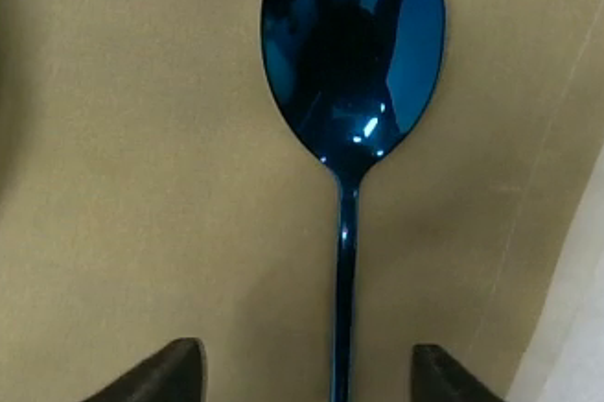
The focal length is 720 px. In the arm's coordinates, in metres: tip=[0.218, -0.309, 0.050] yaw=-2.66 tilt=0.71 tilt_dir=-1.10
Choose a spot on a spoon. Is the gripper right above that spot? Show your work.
Spoon: pixel (354, 15)
Spot straight below the gripper: (310, 325)
Gap right in the image: about 0.011 m
Gap up in the image: about 0.070 m
Image right, in the arm's axes = (cos(yaw), sin(yaw)) = (cos(-2.66), sin(-2.66)) = (-0.886, -0.463)
Image up, in the arm's axes = (-sin(yaw), cos(yaw)) = (0.463, -0.886)
Move = gap right * image right + gap up * image up = 0.011 * (-0.886, -0.463) + 0.070 * (0.463, -0.886) = (0.023, -0.067) m
Goal = tip + move = (0.218, -0.309) + (0.023, -0.067) = (0.241, -0.376) m
Length of the move = sqrt(0.023^2 + (-0.067)^2) = 0.071 m
Lined up (within 0.02 m)? 0.071 >= 0.02, so no
